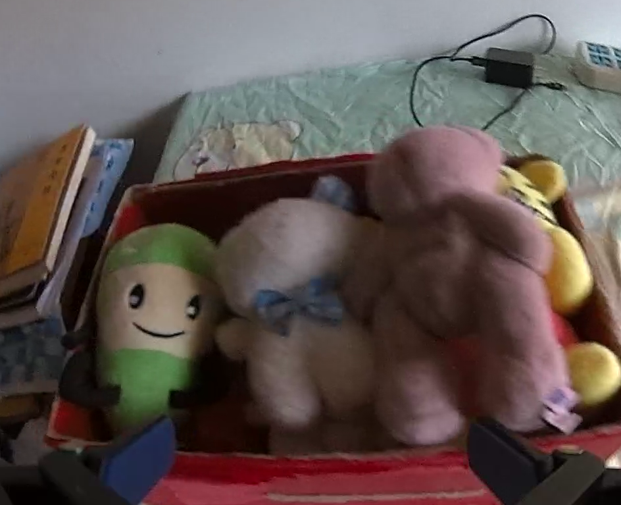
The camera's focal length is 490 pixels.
depth of pixel (464,458):
18 cm.
camera distance difference pixel (360,66) vs pixel (572,502):
60 cm.
spatial distance pixel (329,347) to pixel (288,106):
46 cm.
distance between pixel (330,21) and pixel (572,502):
67 cm.
distance camera to pixel (329,347):
23 cm.
